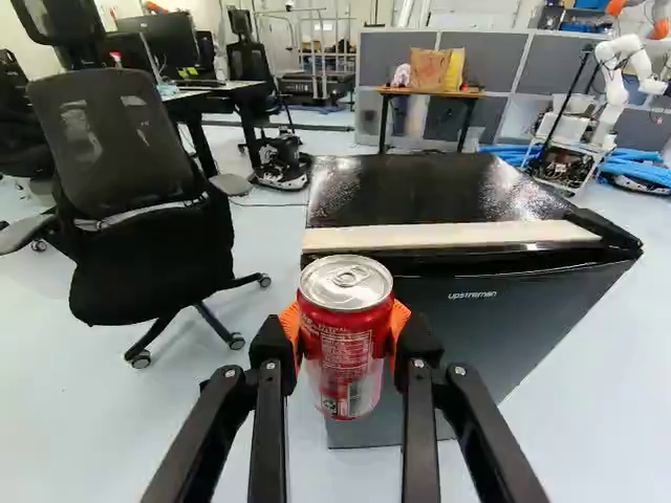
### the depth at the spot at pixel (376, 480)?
763mm

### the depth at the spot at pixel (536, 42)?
2263mm

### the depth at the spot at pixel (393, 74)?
2763mm

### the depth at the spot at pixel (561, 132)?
2165mm

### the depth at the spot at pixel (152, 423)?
873mm

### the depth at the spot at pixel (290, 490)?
740mm

